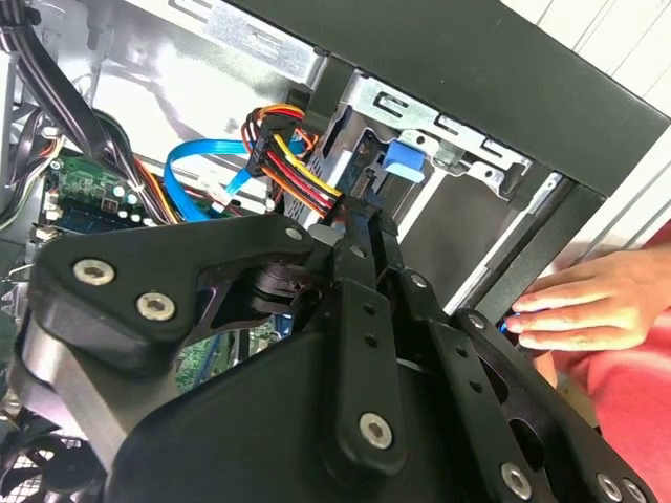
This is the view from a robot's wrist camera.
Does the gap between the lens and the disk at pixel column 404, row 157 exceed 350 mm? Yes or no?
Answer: no
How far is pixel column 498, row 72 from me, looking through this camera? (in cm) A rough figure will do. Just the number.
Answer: 14
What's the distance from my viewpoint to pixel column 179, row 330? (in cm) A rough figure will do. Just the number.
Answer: 7
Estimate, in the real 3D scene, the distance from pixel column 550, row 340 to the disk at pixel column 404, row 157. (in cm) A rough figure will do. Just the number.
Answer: 32
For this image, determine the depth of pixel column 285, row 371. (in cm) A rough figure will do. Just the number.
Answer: 8
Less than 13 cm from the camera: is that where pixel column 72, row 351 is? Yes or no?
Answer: yes
